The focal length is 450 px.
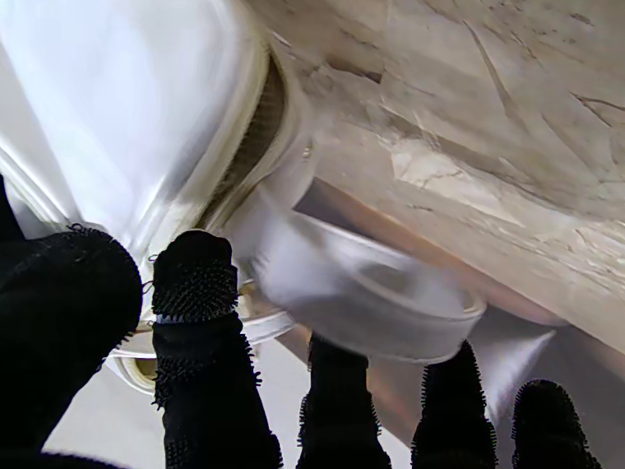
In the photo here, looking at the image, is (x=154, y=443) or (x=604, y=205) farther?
(x=154, y=443)

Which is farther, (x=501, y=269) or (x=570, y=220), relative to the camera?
(x=501, y=269)

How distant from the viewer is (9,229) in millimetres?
229

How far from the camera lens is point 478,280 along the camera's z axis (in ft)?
1.738

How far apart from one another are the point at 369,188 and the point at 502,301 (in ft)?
0.678

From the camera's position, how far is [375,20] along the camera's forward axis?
16.6 centimetres

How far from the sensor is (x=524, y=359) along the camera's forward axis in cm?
48.2

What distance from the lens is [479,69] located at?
15.2cm

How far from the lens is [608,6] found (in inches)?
3.83

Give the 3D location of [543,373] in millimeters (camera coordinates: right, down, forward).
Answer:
(254, 152, 471)

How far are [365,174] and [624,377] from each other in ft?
1.129

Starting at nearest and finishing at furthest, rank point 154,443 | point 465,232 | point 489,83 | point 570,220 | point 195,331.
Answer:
point 195,331
point 489,83
point 570,220
point 465,232
point 154,443

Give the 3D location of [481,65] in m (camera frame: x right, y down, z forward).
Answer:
(0.058, -0.058, 0.149)

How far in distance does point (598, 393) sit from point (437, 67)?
441 millimetres

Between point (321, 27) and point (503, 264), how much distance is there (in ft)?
1.039

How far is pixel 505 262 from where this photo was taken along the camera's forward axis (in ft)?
1.362

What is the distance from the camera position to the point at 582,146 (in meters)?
0.153

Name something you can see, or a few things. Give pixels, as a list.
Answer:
- small white jar (365,294)
